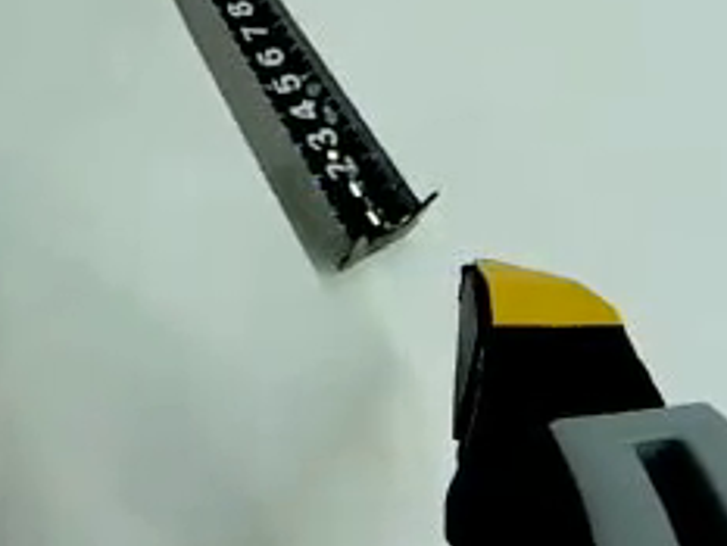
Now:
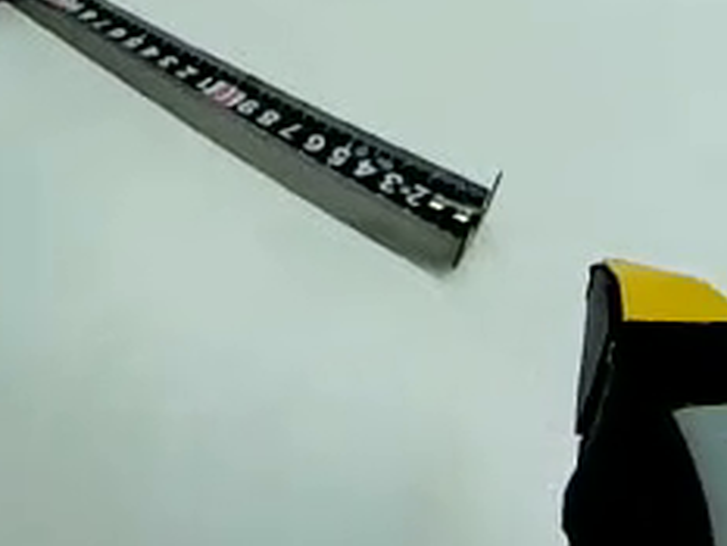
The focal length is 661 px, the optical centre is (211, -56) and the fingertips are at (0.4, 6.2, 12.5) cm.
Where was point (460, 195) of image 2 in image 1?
[386, 192]
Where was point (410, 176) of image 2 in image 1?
[346, 142]
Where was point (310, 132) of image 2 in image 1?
[273, 43]
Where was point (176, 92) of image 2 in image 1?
out of view
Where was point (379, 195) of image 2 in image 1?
[298, 145]
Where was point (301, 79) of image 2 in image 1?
out of view
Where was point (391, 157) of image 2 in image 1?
[339, 111]
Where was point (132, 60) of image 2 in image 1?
out of view
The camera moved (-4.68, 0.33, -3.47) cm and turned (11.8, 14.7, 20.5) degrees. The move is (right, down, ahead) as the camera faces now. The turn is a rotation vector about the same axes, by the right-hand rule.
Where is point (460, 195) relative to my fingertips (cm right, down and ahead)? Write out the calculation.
In image 1: (386, 192)
Lens distortion: too large to triangulate
Depth by eye ≈ 18.6 cm
Right of the camera ≈ 7.8 cm
Down from the camera ≈ 7.8 cm
From the fingertips = (right, down, depth) − fingertips = (7.8, 7.8, 18.6) − (0.4, 6.2, 12.5) = (7.4, 1.6, 6.1) cm
Between the fingers? no
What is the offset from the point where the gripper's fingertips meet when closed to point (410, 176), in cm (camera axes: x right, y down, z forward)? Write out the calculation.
In image 1: (346, 142)
Lens distortion: significant, but it mostly cancels in the depth
Without the rotation = (346, 142) rotated by (-11.8, -14.7, -20.5) degrees = (270, 256)
Shift in x = 270 − 410 = -140 px
Pixels from centre = 270 − 211 = 59 px
Depth = (focal length × move right − pixels from centre × move ahead) / shift = (661 × (-4.68) − 59 × (-3.47)) / (-140) = (-3093.48 − (-204.73)) / (-140) = -2888.75 / (-140) = 20.6 cm
Right of the camera ≈ 6.7 cm
Down from the camera ≈ 7.8 cm
From the fingertips = (right, down, depth) − fingertips = (6.7, 7.8, 20.6) − (0.4, 6.2, 12.5) = (6.3, 1.6, 8.1) cm
Between the fingers? no
